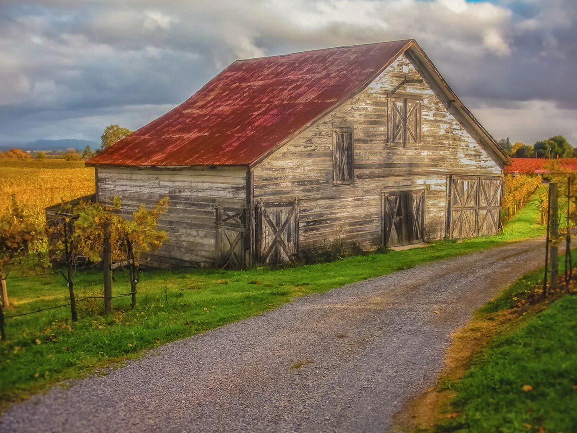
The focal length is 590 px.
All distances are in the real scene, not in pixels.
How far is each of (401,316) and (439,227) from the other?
13074 millimetres

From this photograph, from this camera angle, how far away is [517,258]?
17832 mm

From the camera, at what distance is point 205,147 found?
761 inches

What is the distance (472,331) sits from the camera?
34.7 feet

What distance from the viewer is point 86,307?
1145 cm

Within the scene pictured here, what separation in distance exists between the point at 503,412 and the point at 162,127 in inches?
761

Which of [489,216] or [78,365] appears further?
[489,216]

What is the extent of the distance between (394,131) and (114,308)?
536 inches

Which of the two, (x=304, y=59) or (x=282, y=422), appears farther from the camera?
(x=304, y=59)

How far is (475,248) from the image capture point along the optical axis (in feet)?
70.0

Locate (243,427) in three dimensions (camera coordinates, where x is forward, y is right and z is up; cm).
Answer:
(698, -53, -249)

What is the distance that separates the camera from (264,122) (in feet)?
65.1

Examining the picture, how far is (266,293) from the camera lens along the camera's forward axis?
13948 millimetres

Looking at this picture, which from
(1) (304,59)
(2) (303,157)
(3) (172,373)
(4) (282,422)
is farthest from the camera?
(1) (304,59)

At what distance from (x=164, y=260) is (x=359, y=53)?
431 inches

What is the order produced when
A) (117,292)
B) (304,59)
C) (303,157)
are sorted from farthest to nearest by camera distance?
(304,59) > (303,157) > (117,292)

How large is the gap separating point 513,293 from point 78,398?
346 inches

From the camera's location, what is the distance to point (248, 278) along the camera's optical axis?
16196 millimetres

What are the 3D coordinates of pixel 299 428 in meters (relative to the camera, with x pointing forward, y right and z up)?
(7.00, 0.13, -2.50)

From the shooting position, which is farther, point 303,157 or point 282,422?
point 303,157

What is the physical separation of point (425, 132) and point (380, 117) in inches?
110

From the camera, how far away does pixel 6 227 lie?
8959 mm

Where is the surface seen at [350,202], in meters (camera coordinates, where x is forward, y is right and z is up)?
(20.61, 2.16, 0.49)
